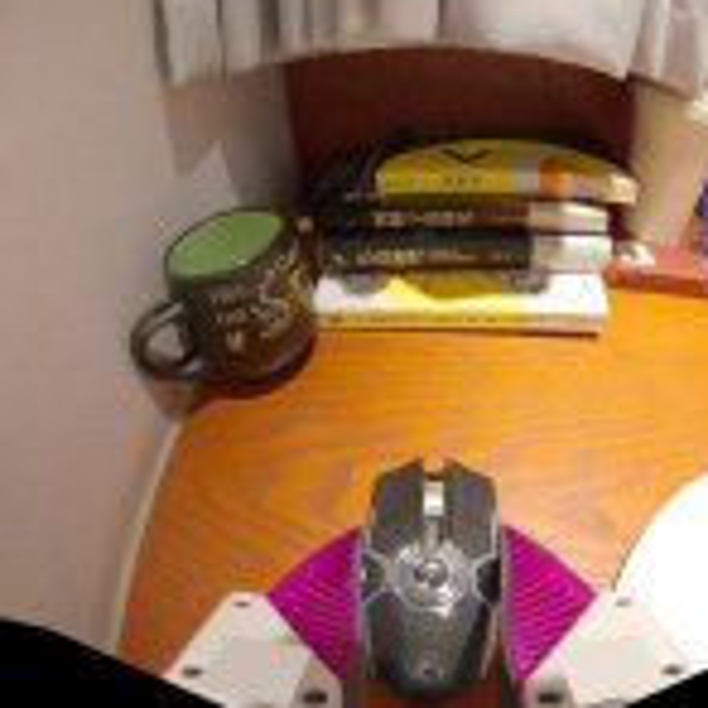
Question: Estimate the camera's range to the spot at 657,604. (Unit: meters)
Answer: 0.141 m

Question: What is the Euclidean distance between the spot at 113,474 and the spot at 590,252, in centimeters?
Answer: 35.2 cm

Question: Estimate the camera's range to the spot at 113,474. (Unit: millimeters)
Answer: 211 mm

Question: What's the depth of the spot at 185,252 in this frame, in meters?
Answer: 0.242 m

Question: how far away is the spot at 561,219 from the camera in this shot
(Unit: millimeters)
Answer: 269 mm

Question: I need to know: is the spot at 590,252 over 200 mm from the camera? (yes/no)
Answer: yes

